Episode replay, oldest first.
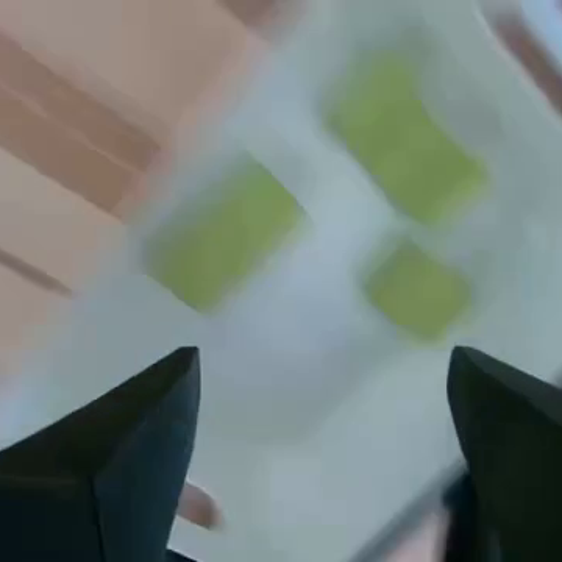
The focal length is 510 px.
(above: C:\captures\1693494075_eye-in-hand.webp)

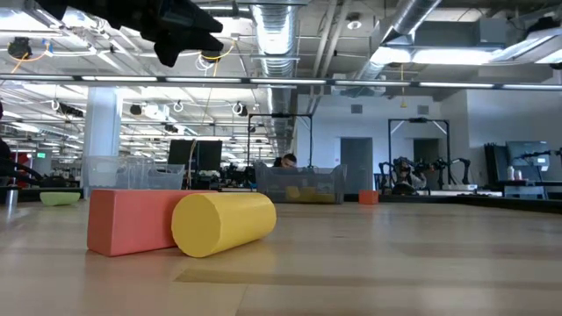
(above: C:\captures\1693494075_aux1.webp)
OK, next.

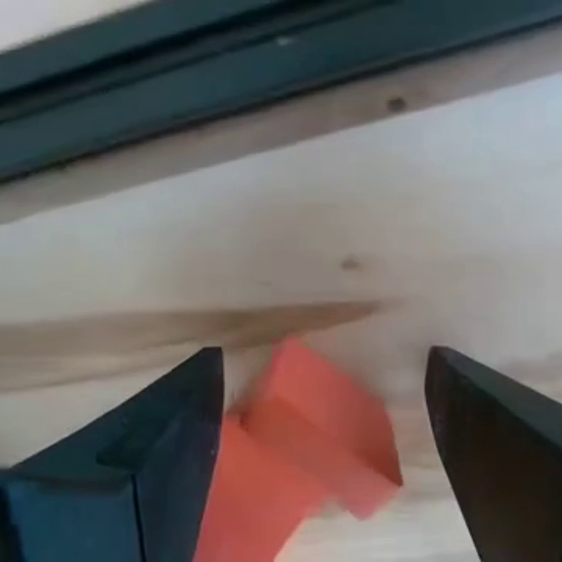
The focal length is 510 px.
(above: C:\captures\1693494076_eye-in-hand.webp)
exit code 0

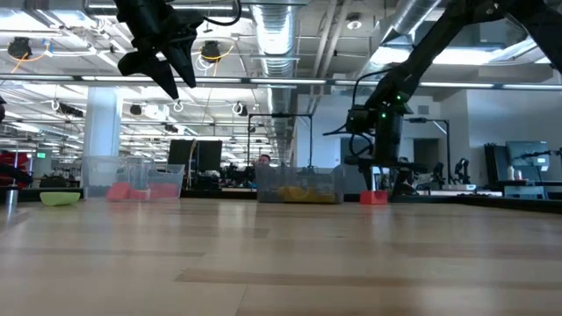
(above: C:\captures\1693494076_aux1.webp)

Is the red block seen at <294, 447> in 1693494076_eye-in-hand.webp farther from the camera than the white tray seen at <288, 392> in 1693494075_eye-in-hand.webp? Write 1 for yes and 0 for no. 0
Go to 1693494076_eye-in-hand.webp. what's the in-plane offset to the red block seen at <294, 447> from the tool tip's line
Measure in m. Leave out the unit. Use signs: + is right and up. (-0.01, -0.01)
